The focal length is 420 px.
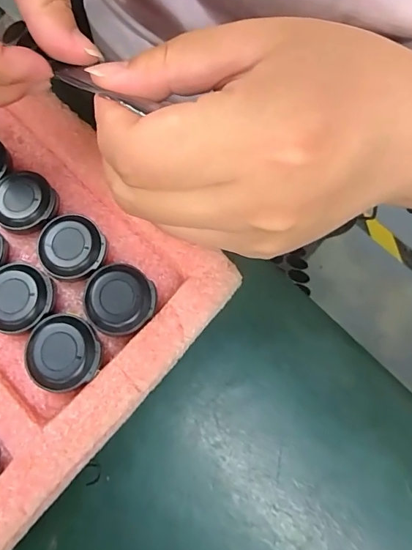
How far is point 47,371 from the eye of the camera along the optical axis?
17.3cm

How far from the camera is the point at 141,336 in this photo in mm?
180

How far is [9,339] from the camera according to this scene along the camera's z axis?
183 mm

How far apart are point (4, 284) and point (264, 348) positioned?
0.118m

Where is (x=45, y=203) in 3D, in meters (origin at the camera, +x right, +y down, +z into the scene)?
(-0.076, -0.034, 0.186)

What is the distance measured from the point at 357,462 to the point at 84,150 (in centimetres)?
17.7

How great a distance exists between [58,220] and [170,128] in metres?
0.097

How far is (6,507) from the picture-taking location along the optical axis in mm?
163

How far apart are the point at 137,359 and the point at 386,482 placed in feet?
0.362

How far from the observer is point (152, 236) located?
0.618ft

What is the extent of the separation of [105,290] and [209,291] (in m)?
0.044

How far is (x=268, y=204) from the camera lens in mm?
117

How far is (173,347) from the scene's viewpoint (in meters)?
0.181

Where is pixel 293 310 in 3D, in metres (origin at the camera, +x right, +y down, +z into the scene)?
(0.037, 0.012, 0.211)

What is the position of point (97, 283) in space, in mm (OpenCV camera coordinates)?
(-48, 2, 181)

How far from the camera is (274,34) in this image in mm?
123

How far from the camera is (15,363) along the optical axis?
182 millimetres
